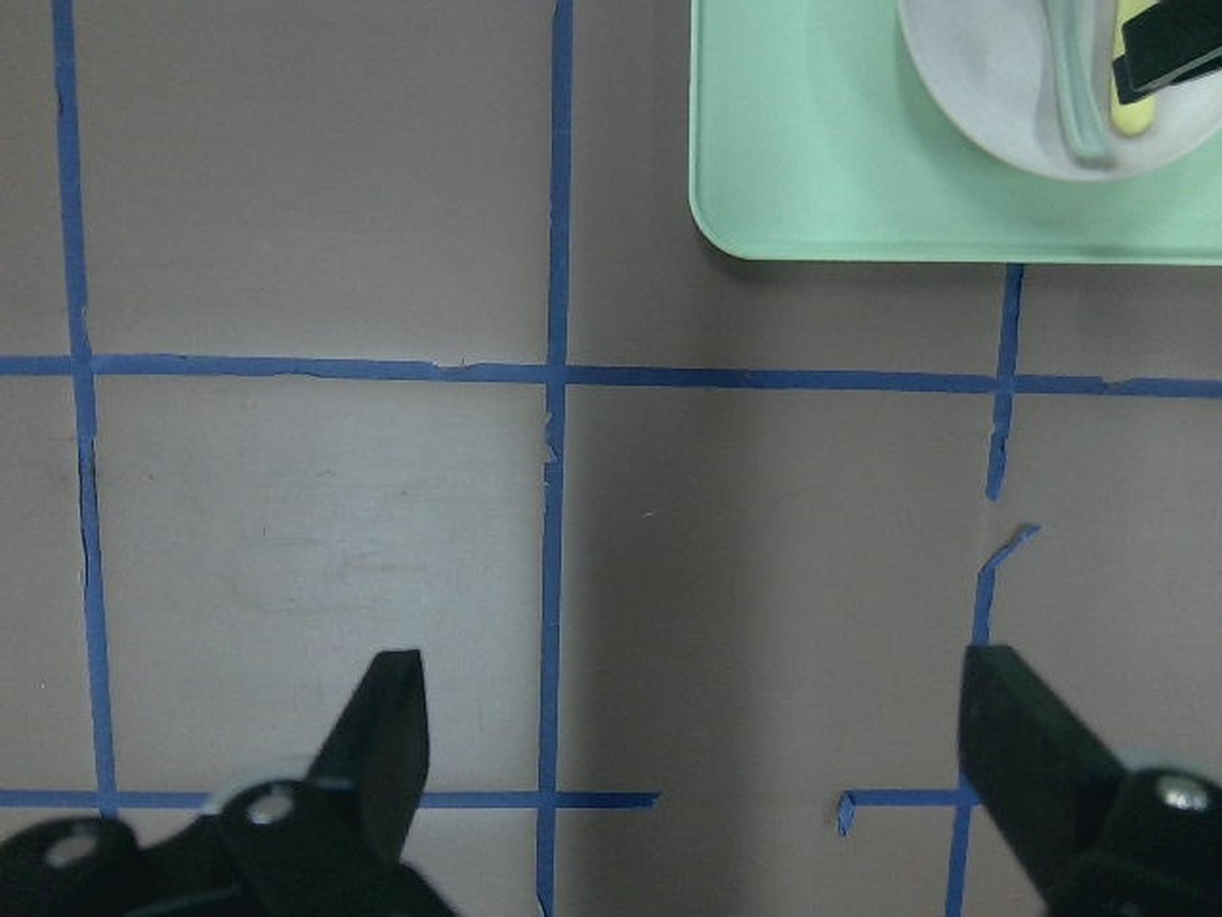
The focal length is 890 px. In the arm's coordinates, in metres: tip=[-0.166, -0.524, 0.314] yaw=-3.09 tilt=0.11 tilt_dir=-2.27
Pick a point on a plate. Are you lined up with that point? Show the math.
Plate: pixel (982, 58)
Spot straight below the gripper: (617, 456)
Gap right in the picture ~ 0.180 m
Gap up in the picture ~ 0.196 m
Picture right, in the arm's axes = (cos(yaw), sin(yaw)) = (cos(-3.09), sin(-3.09)) = (-0.999, -0.052)
Picture up, in the arm's axes = (-sin(yaw), cos(yaw)) = (0.052, -0.999)
Move = gap right * picture right + gap up * picture up = 0.180 * (-0.999, -0.052) + 0.196 * (0.052, -0.999) = (-0.170, -0.205) m
Goal = tip + move = (-0.166, -0.524) + (-0.170, -0.205) = (-0.336, -0.729) m
Length of the move = sqrt((-0.170)**2 + (-0.205)**2) = 0.266 m
Lined up (within 0.02 m)? 0.266 >= 0.02, so no
